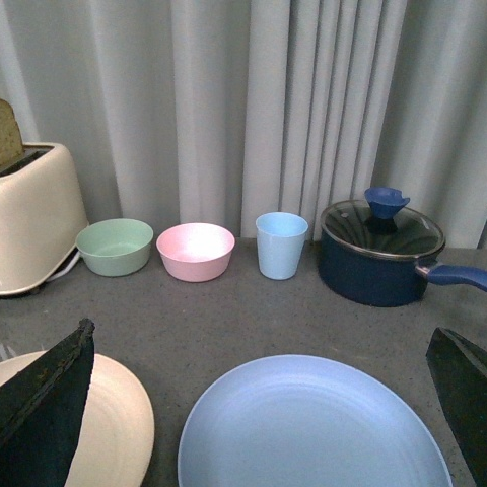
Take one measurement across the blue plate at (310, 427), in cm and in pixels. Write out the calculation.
Physical span: about 21.2 cm
Edges: (187, 421), (421, 421)
Span in the image = 421 - 187 = 234 px
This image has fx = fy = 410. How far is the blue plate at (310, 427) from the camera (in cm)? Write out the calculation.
Distance = focal length * physical span / span in the image = 410 * 21.2 / 234 = 37.1 cm
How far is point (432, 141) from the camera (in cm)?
60.4
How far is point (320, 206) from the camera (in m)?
0.679
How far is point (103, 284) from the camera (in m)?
0.589
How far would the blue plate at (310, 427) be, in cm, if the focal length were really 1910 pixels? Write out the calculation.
Distance = focal length * physical span / span in the image = 1910 * 21.2 / 234 = 173.0 cm
